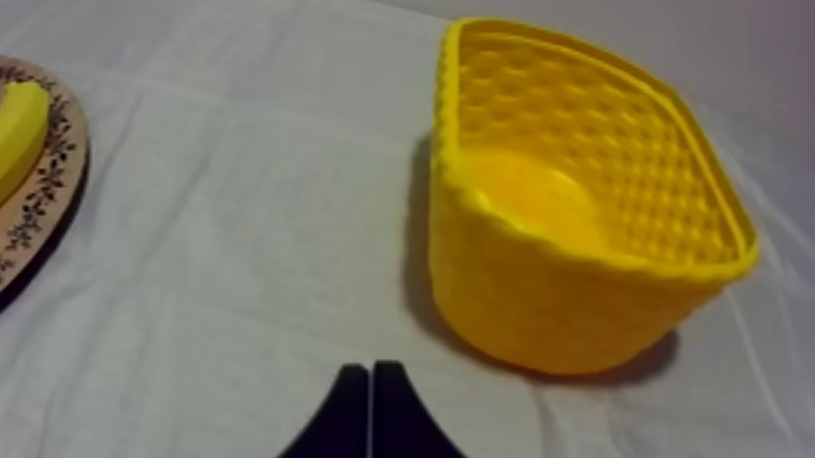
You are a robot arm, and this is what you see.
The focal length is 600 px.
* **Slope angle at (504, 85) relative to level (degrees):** 84
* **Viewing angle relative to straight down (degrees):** 46
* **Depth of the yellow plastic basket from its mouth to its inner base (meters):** 0.100
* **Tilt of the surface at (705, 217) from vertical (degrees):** 8
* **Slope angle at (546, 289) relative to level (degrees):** 84
